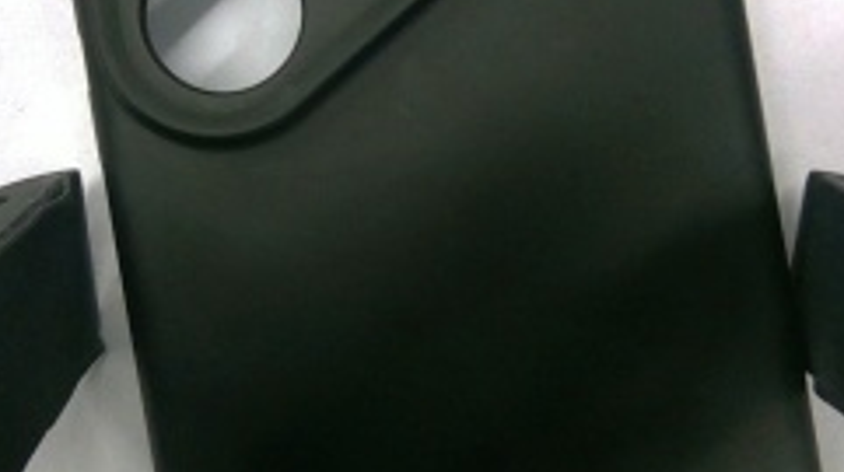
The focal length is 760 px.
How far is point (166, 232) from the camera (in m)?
0.092
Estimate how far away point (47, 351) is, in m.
0.075
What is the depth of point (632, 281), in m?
0.092
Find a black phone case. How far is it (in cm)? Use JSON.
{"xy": [446, 232], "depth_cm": 9.2}
